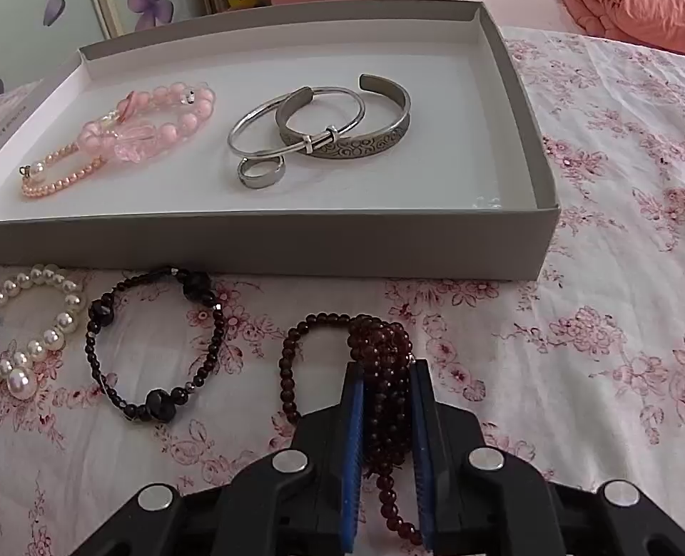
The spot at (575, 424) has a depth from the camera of 11.1 centimeters.
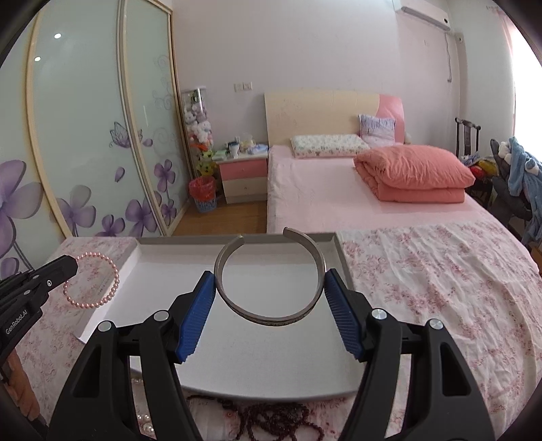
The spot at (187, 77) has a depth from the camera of 161.8 centimeters.
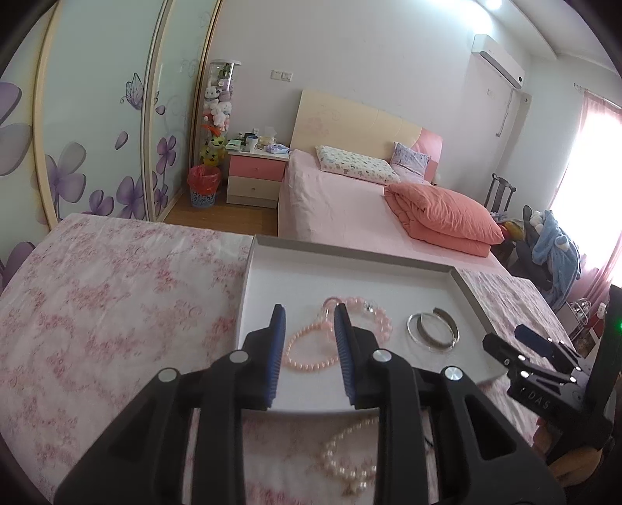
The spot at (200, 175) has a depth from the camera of 161.8 centimeters.
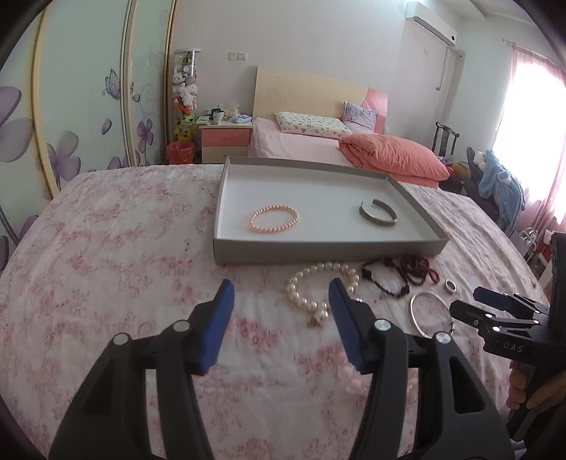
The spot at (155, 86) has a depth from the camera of 128.1 centimeters.
